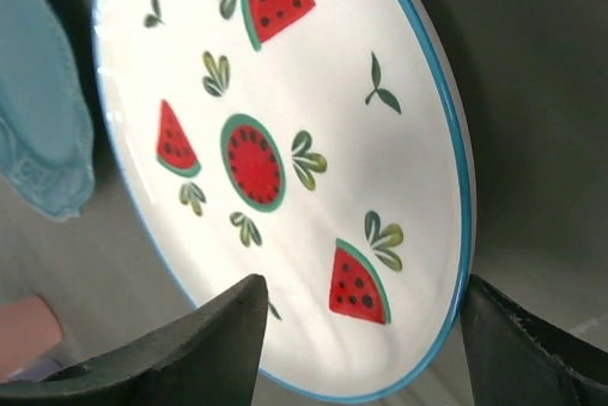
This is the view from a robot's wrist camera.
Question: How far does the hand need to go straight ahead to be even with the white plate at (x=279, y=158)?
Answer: 6.0 centimeters

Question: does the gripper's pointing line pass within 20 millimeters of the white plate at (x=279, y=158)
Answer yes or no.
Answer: no

